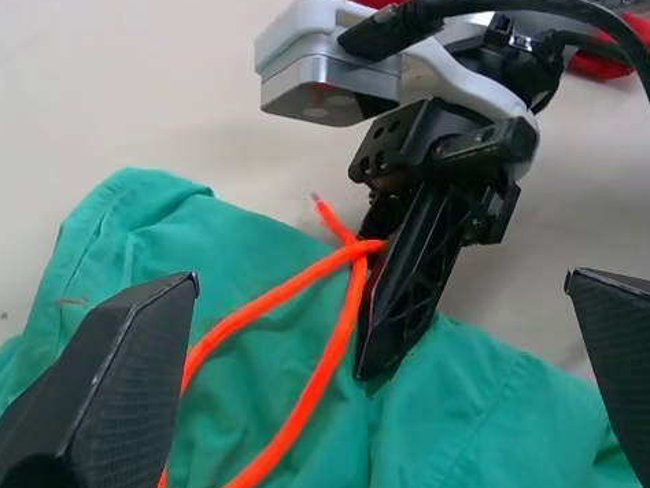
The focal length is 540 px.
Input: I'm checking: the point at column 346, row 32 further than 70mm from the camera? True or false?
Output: True
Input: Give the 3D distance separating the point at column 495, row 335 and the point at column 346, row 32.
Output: Approximately 142mm
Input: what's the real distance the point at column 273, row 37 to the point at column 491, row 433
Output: Approximately 153mm
